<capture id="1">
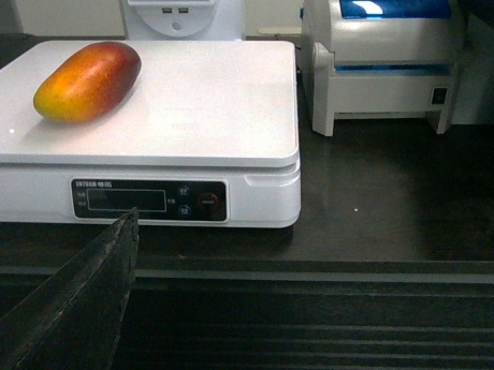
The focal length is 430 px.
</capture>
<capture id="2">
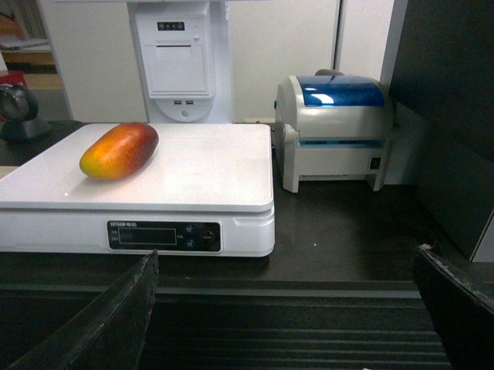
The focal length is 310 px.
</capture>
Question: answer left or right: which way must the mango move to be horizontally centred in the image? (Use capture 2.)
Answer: right

